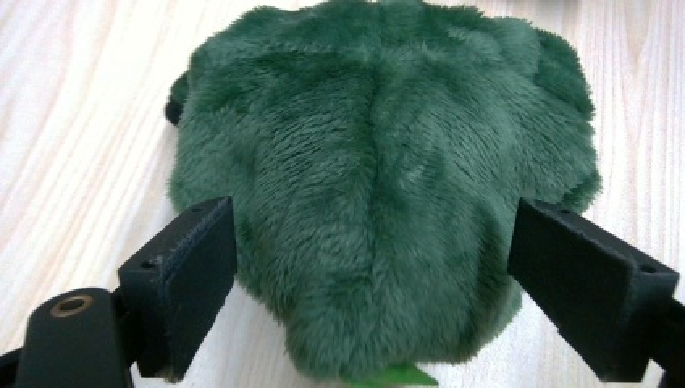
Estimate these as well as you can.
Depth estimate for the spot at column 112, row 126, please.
17.2 cm.
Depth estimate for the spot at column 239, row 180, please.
10.9 cm.
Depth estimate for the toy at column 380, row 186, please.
10.6 cm.
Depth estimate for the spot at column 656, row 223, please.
15.9 cm.
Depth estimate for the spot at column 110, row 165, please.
16.6 cm.
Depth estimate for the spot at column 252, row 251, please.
10.0 cm.
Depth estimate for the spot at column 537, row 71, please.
12.0 cm.
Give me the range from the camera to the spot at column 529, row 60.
12.1 cm.
